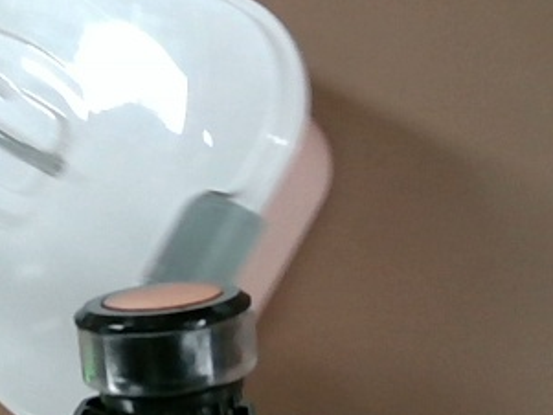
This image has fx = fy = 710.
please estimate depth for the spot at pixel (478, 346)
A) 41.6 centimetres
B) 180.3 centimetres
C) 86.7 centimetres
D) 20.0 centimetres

A) 41.6 centimetres

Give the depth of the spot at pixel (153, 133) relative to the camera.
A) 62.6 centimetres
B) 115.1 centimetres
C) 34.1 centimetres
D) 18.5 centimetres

C) 34.1 centimetres

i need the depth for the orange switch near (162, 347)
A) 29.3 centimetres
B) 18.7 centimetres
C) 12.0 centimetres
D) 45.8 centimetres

C) 12.0 centimetres

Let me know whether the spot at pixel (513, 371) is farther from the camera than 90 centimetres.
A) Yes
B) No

B) No

